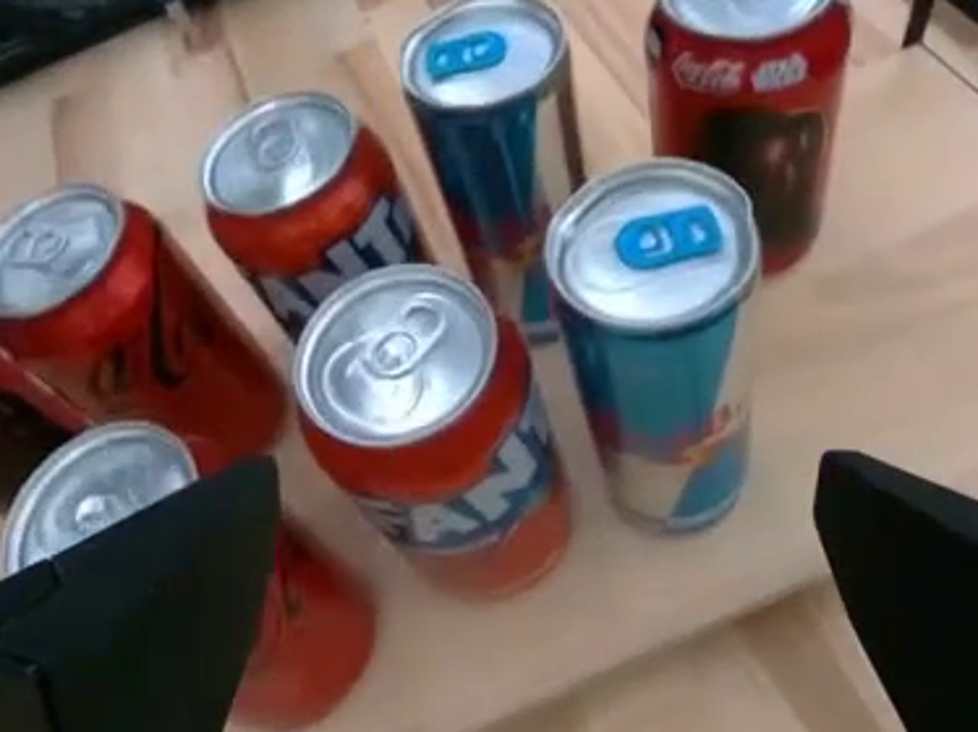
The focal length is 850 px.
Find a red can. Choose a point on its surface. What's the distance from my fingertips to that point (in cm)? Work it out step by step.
Where the fingertips would meet: at (556, 484), depth ≈ 10.9 cm
Red can: at (749, 30), depth ≈ 25.5 cm
Ahead = object depth − fingertip depth = 25.5 − 10.9 = 14.6 cm
Right of the fingertips ≈ 7.2 cm
Down from the fingertips ≈ -11.2 cm
Distance = √(ahead² + right² + down²) = √(14.6² + 7.2² + (-11.2)²) = 19.8 cm
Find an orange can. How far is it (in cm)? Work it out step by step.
Position in the image: (422, 422)
Edges: (360, 509), (527, 351)
Apparent size = √((527 − 360)² + (509 − 351)²) = 230 px
Real size ≈ 6.1 cm
Distance from the camera = focal length × real size / apparent size = 850 × 6.1 / 230 = 22.5 cm
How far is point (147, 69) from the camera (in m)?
0.61
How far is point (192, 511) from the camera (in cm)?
8.7
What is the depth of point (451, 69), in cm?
25.7
